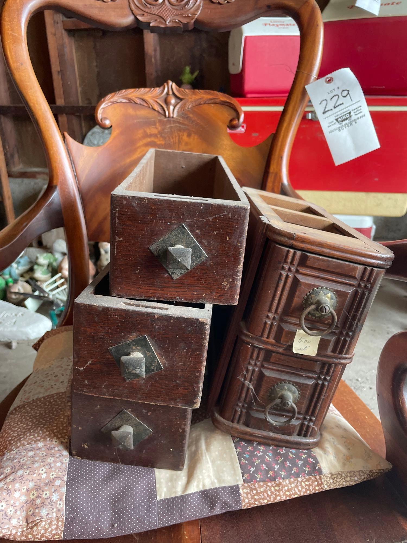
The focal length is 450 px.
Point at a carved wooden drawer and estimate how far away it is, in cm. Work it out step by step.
Position in the image: (287, 304)
Opposite edges: (263, 441), (319, 208)
Apparent span = sqrt((319 - 263)^2 + (441 - 208)^2) = 240 px
Actual span ≈ 24.3 cm
Distance from the camera = focal length * actual span / apparent span = 450 * 24.3 / 240 = 45.6 cm
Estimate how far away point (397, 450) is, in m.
0.476
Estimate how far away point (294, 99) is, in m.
0.622
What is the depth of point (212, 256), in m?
0.405
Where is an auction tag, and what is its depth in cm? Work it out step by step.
Position in the image: (343, 115)
Opposite edges: (329, 74), (357, 155)
Apparent span = sqrt((357 - 329)^2 + (155 - 74)^2) = 86 px
Actual span ≈ 11.6 cm
Distance from the camera = focal length * actual span / apparent span = 450 * 11.6 / 86 = 60.7 cm
